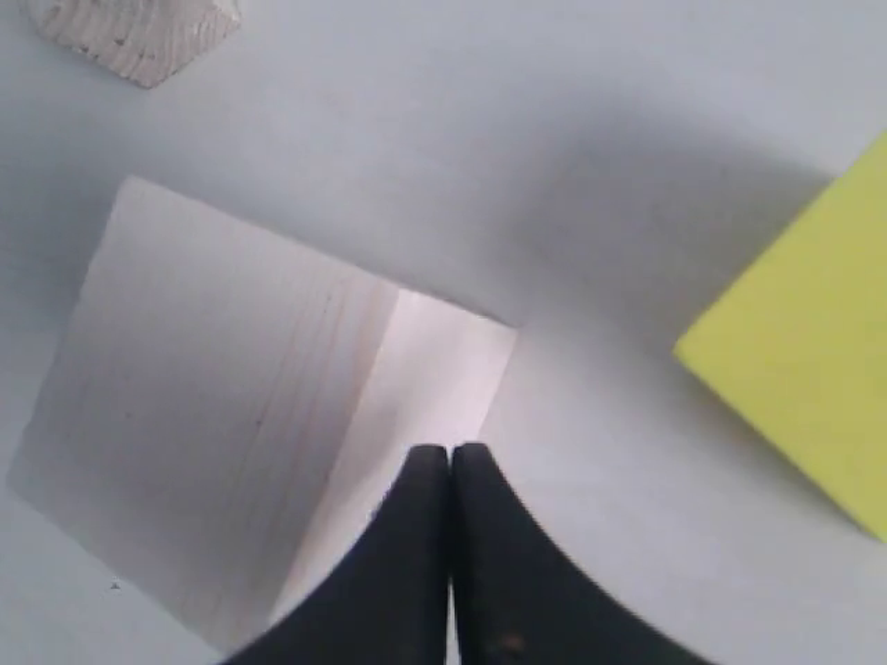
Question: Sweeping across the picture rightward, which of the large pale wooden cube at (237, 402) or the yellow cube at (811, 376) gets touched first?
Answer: the large pale wooden cube

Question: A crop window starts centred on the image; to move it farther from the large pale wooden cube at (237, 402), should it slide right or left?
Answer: right

